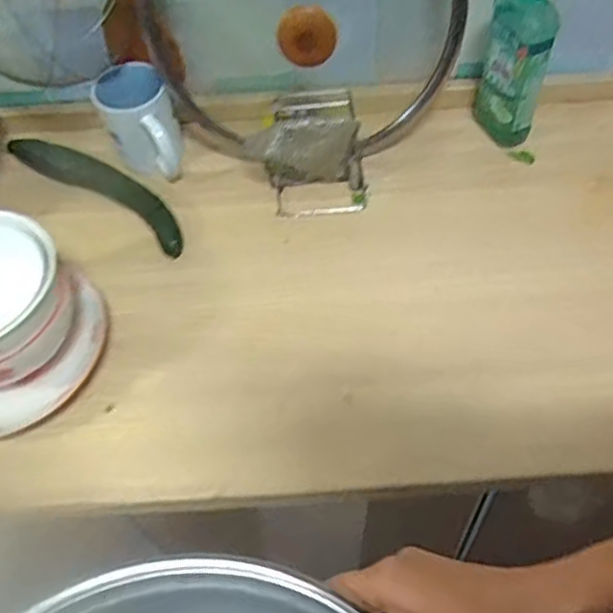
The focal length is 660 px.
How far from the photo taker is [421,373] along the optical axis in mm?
618

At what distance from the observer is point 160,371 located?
2.087 ft

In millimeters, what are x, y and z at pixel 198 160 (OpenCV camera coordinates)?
(-128, -174, 792)

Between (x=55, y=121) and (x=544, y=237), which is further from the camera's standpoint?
(x=55, y=121)

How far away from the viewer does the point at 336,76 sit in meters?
0.781

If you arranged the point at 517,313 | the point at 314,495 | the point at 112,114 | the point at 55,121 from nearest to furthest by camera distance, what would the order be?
1. the point at 314,495
2. the point at 517,313
3. the point at 112,114
4. the point at 55,121

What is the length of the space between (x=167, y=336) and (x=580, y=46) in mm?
605

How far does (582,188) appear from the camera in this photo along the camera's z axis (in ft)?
2.404

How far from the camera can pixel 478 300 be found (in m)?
0.661

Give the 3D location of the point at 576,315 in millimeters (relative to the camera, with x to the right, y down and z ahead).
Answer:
(270, 9, 641)

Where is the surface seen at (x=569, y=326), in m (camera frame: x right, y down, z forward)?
(0.261, 0.019, 0.635)

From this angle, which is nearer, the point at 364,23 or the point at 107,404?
the point at 107,404

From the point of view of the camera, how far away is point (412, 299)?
2.205ft

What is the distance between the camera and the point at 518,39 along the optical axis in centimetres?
65.5

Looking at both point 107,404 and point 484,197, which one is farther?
point 484,197

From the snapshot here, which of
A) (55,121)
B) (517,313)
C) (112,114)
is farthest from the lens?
(55,121)

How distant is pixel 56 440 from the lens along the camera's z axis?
2.016 feet

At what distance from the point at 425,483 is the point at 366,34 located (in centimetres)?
49.5

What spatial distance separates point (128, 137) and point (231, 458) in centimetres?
37.9

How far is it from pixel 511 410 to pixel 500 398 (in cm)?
1.5

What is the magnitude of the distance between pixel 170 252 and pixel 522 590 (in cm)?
51.2

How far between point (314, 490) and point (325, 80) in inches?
18.88

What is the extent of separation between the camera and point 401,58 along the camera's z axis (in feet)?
2.478
